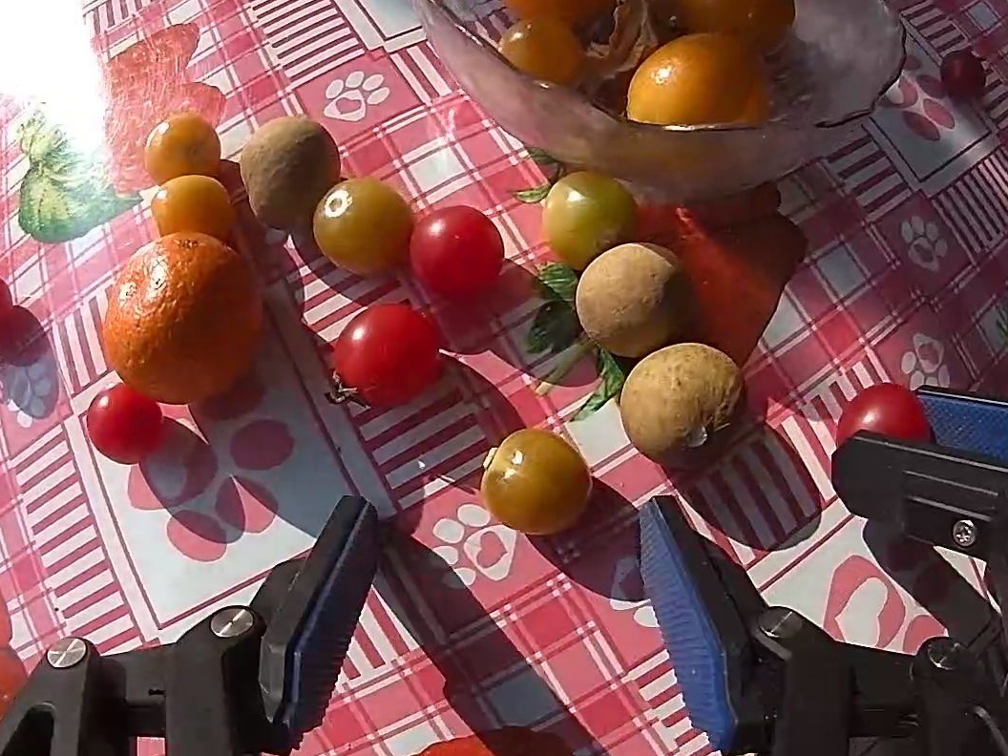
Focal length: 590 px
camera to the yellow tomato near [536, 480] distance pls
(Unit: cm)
11.1 centimeters

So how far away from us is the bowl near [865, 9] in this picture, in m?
0.118 meters

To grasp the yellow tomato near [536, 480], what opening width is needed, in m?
0.022 meters

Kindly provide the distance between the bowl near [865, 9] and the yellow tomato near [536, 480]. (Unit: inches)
5.9 inches

